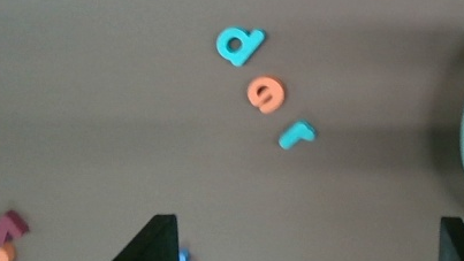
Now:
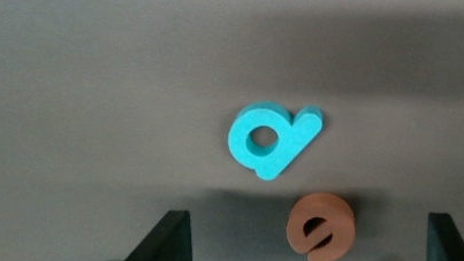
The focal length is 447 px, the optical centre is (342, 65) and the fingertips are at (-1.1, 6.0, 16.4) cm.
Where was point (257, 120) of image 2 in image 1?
[231, 34]
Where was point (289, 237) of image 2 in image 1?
[249, 96]
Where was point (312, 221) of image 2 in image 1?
[261, 88]
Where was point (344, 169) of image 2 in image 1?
[277, 63]
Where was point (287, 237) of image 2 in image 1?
[248, 96]
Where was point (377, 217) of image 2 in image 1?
[296, 88]
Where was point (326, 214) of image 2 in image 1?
[268, 84]
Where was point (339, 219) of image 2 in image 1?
[275, 87]
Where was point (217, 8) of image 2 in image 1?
out of view
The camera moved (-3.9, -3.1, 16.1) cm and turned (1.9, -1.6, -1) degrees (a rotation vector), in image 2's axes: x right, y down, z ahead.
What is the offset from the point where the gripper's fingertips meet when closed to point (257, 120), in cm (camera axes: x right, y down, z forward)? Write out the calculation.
In image 1: (231, 34)
Lens distortion: small
Without the rotation = (231, 34) rotated by (-1.9, 1.6, 1) degrees = (245, 47)
Disparity in y = 47 - 120 = -73 px
Pixels from centre = 47 - 65 = -18 px
Depth = (focal length * move down - pixels from centre * move ahead) / disparity = (447 * (-3.1) - (-18) * 16.1) / (-73) = (-1385.7 - (-289.8)) / (-73) = -1095.9 / (-73) = 15.0 cm
Right of the camera = (x - centre x) * depth / focal length = (257 - 342) * 15.0 / 447 = -2.9 cm
Down from the camera = (y - centre y) * depth / focal length = (120 - 65) * 15.0 / 447 = 1.8 cm
Offset = (right, down, depth) - fingertips = (-2.9, 1.8, 15.0) - (-1.1, 6.0, 16.4) = (-1.8, -4.2, -1.4) cm
Between the fingers? no
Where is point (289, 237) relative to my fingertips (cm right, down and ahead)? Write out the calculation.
In image 1: (249, 96)
Lens distortion: small
Without the rotation = (249, 96) rotated by (-1.9, 1.6, 1) degrees = (261, 109)
Disparity in y = 109 - 237 = -128 px
Pixels from centre = 109 - 65 = 44 px
Depth = (focal length * move down - pixels from centre * move ahead) / disparity = (447 * (-3.1) - 44 * 16.1) / (-128) = (-1385.7 - 708.4) / (-128) = -2094.1 / (-128) = 16.4 cm
Right of the camera = (x - centre x) * depth / focal length = (289 - 342) * 16.4 / 447 = -1.9 cm
Down from the camera = (y - centre y) * depth / focal length = (237 - 65) * 16.4 / 447 = 6.3 cm
Offset = (right, down, depth) - fingertips = (-1.9, 6.3, 16.4) - (-1.1, 6.0, 16.4) = (-0.8, 0.3, 0.0) cm
Between the fingers? yes
